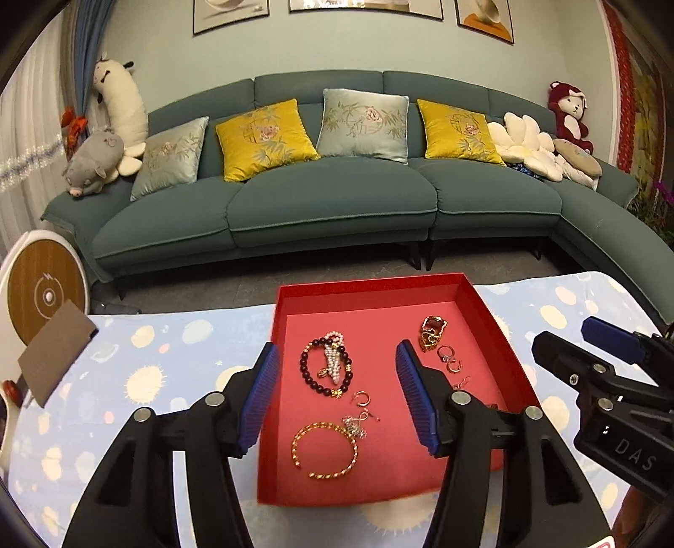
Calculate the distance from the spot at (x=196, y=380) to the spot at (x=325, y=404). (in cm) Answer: 15.3 centimetres
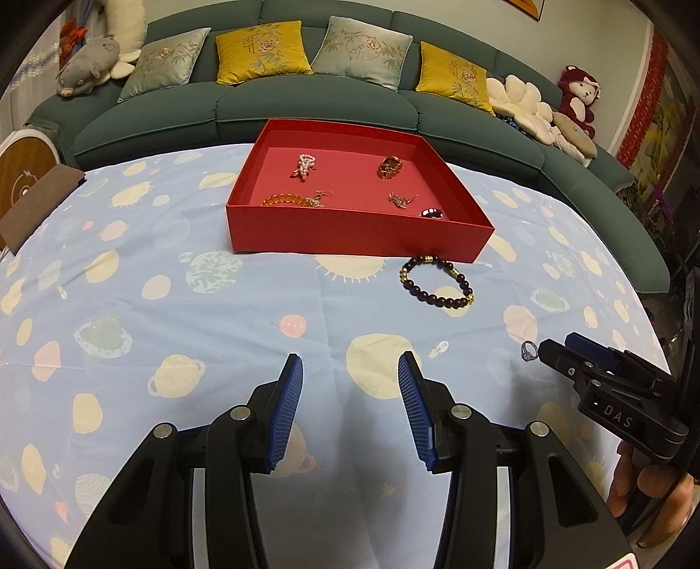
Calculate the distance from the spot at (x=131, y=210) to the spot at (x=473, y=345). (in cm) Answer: 39.4 centimetres
